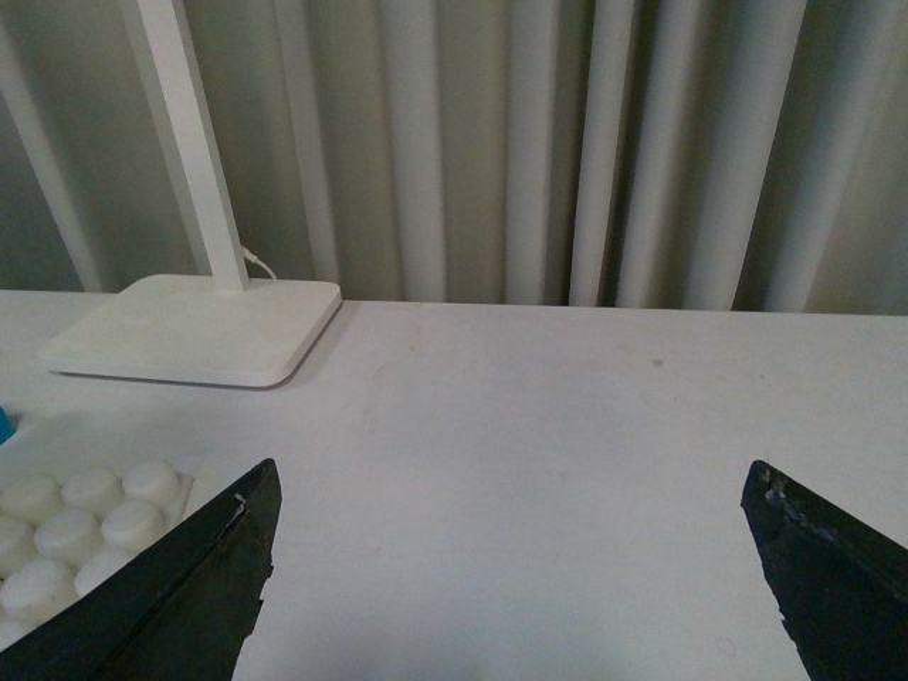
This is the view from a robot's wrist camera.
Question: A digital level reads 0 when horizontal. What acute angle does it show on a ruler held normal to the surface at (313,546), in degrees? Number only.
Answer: 90

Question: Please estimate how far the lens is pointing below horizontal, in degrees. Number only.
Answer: 31

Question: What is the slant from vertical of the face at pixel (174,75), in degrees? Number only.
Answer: 2

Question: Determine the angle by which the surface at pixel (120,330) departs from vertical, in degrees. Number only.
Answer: 89

